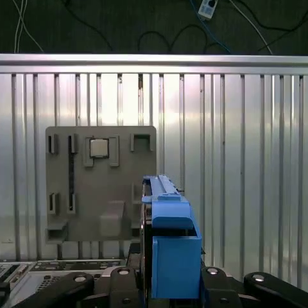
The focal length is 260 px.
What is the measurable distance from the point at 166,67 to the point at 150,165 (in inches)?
7.62

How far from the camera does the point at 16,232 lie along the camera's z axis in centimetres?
47.8

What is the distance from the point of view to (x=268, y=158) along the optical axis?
512 mm

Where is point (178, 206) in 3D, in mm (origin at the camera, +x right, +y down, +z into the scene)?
(11, 23, 112)

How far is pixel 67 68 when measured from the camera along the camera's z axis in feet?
1.58

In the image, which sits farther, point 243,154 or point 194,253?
point 243,154

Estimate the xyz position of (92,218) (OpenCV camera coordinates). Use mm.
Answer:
(-118, 123, 480)

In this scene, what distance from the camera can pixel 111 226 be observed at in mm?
344

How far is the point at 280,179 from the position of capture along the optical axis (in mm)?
515

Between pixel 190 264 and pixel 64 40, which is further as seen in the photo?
pixel 64 40

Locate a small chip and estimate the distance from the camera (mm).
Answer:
[98,148], 468 mm

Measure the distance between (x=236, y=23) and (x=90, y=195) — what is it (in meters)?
1.30

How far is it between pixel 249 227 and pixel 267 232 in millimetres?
40

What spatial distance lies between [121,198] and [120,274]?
383mm

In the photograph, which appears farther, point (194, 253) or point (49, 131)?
point (49, 131)

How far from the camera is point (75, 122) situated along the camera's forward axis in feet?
1.58

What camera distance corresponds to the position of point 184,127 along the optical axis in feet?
1.64

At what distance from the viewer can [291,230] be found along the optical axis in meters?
0.52
